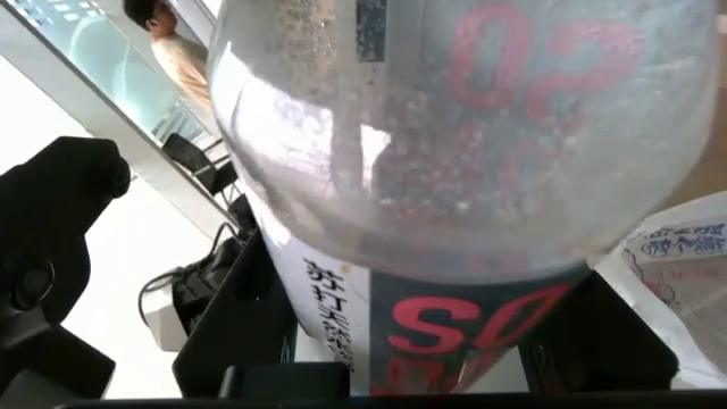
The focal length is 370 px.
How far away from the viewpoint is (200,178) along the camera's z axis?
6.222 feet

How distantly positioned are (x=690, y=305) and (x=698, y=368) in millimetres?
188

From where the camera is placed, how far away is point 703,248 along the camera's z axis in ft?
1.522

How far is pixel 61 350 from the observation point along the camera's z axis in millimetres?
183

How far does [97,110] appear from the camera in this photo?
1643 mm

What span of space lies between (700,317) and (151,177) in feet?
6.610

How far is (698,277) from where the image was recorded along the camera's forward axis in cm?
49.3

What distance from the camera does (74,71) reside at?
5.197ft

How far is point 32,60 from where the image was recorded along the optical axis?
60.48 inches

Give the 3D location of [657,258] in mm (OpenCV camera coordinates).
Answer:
(385, 67, 473)

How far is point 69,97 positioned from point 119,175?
1908 millimetres

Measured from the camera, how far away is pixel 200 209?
1947 mm

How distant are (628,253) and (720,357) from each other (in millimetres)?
161

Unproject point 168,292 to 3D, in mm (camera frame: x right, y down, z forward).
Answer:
(-273, 123, 526)

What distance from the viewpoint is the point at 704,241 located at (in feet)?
1.495

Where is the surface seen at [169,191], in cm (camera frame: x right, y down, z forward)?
(-96.6, -7.6, 187.0)
